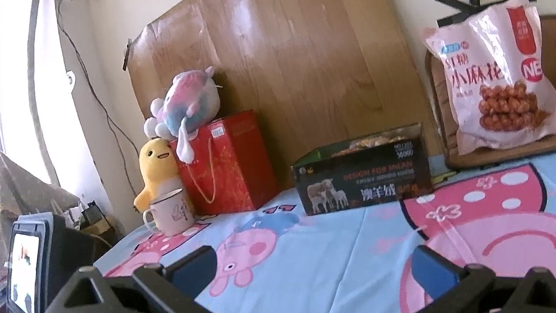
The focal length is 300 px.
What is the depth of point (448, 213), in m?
0.313
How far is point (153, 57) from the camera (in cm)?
69.2
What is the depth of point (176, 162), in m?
0.659
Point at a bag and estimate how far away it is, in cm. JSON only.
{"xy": [498, 76], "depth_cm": 38.7}
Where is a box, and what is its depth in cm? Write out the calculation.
Position in the image: (362, 174)
Edge pixels: (295, 188), (428, 157)
Size in pixels = √((428 − 295)² + (188 − 157)²) = 137 px
Physical size ≈ 19.9 cm
Depth = focal length × physical size / size in pixels = 300 × 19.9 / 137 = 43.6 cm
